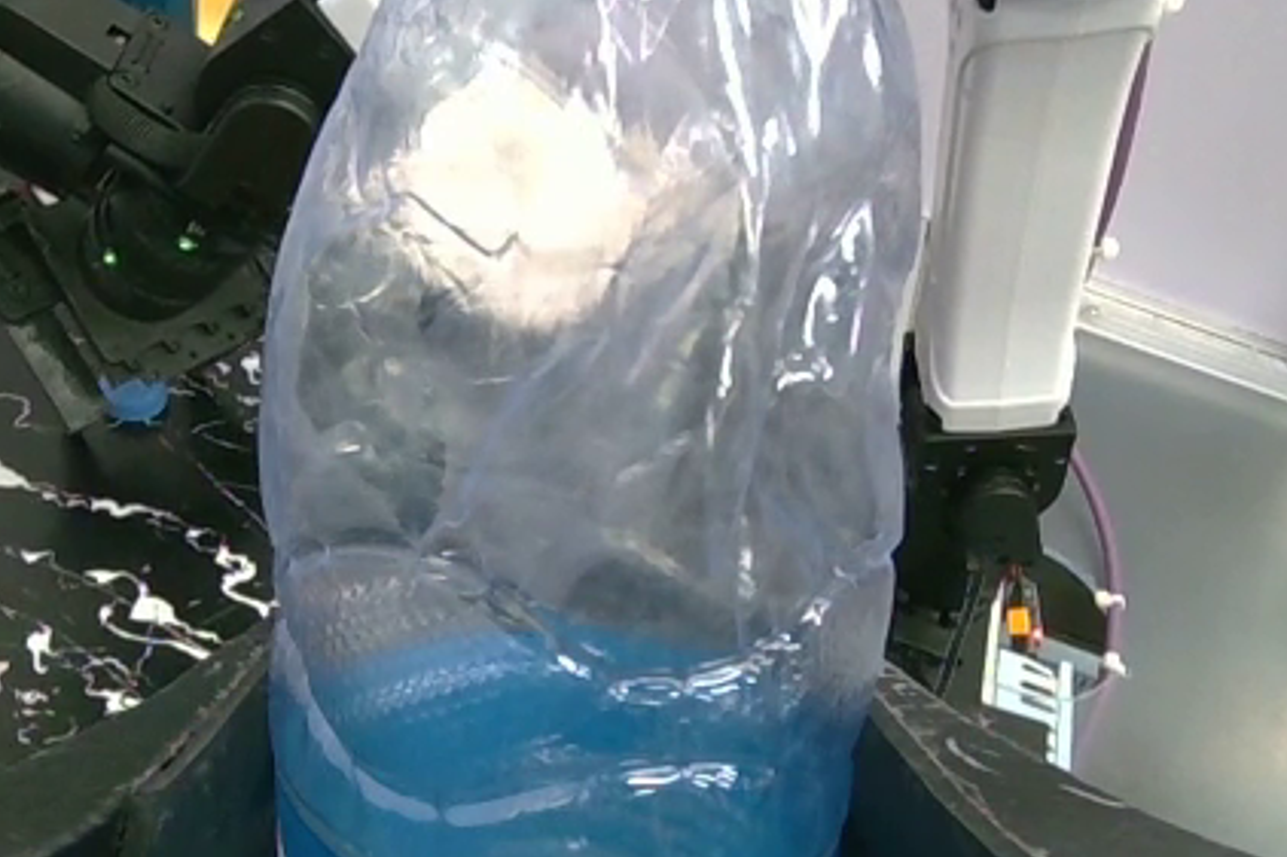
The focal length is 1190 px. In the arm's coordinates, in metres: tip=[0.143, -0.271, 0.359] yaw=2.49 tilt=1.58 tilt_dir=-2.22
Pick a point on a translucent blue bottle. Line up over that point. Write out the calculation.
Translucent blue bottle: at (584, 477)
Spot straight below the gripper: (568, 644)
Error right in the image ~ -0.007 m
Error up in the image ~ -0.023 m (measured in the arm's xy plane; from this camera angle, the point appears above the landing spot)
Image right, in the arm's axes = (cos(yaw), sin(yaw)) = (cos(2.49), sin(2.49)) = (-0.795, 0.606)
Image up, in the arm's axes = (-sin(yaw), cos(yaw)) = (-0.606, -0.795)
Move = error right * image right + error up * image up = -0.007 * (-0.795, 0.606) + (-0.023) * (-0.606, -0.795) = (0.020, 0.014) m
Target = tip + move = (0.143, -0.271) + (0.020, 0.014) = (0.163, -0.257) m
Length of the move = sqrt(0.020**2 + 0.014**2) = 0.024 m
Lined up already (within 0.02 m)? 0.024 >= 0.02, so no
